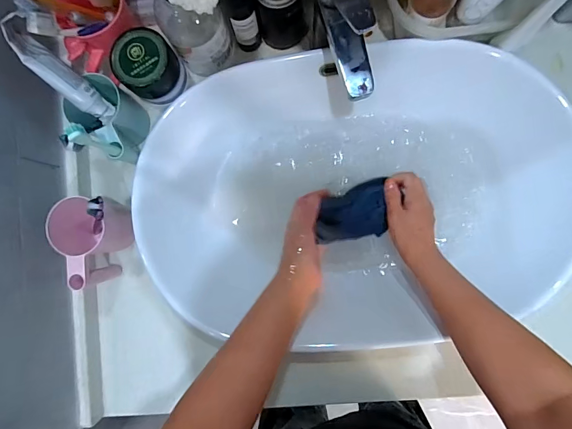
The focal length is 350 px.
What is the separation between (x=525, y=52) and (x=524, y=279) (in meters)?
0.323

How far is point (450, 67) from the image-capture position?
0.502 metres

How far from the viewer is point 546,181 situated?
0.473 meters

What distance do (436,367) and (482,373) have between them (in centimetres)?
14.0

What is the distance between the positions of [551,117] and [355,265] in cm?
32.2

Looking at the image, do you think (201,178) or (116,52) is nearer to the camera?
(116,52)

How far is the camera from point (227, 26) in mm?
475

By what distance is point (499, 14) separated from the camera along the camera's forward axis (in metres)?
0.505

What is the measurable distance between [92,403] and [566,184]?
70.2cm

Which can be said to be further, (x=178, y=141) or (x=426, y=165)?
(x=426, y=165)

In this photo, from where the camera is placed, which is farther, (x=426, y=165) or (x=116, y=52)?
(x=426, y=165)

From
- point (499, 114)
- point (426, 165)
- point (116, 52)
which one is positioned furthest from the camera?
point (426, 165)

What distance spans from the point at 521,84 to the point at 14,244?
2.157 feet

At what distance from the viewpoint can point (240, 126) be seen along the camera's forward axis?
0.533 m

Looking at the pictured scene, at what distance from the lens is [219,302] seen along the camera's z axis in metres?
0.527

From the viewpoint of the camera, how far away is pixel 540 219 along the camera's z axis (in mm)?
479

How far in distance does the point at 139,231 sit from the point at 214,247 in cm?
11.6

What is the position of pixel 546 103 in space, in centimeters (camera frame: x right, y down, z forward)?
(32.9, -14.0, 45.9)

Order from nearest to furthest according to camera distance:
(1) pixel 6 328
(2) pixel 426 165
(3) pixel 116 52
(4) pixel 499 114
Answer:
(1) pixel 6 328 → (3) pixel 116 52 → (4) pixel 499 114 → (2) pixel 426 165

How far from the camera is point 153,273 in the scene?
46.9 centimetres

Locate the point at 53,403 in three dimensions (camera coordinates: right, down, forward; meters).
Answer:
(-0.294, 0.238, 0.436)

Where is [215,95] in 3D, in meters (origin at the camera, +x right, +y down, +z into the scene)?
(-0.102, -0.171, 0.505)

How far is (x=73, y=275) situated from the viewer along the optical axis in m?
0.428
